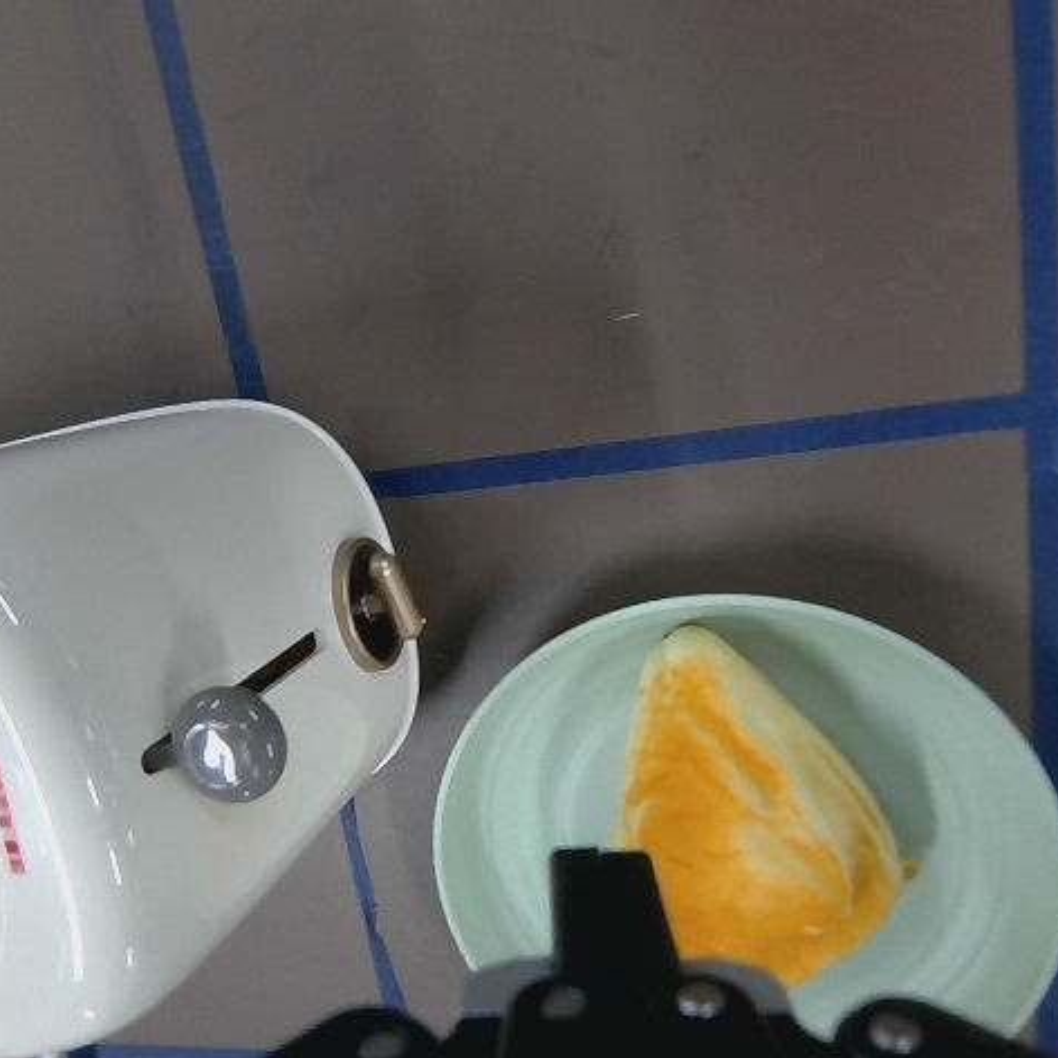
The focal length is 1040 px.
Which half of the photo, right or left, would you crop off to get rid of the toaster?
left

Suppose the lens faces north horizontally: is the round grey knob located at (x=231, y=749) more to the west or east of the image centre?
west

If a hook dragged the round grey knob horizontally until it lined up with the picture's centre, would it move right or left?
right

